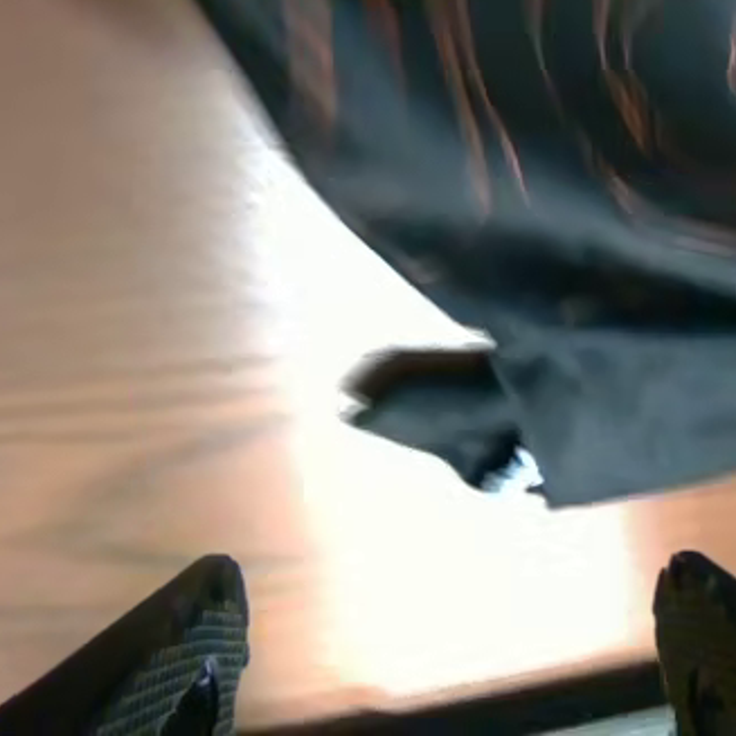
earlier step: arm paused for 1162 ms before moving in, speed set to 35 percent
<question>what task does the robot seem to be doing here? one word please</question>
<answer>folding</answer>
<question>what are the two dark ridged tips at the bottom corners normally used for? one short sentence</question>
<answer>they're used for gripping and picking things up.</answer>
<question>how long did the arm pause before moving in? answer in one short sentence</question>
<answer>it paused for 1162 ms.</answer>
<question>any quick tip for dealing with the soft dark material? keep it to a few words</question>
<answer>pinch a loose edge gently</answer>
<question>Need depth of the black jersey at column 696, row 196 from the camera. Measure in centimeters.</question>
<answer>15.8</answer>
<question>Is the black jersey at column 696, row 196 positioned to the left or right of the gripper in this frame?</question>
<answer>right</answer>
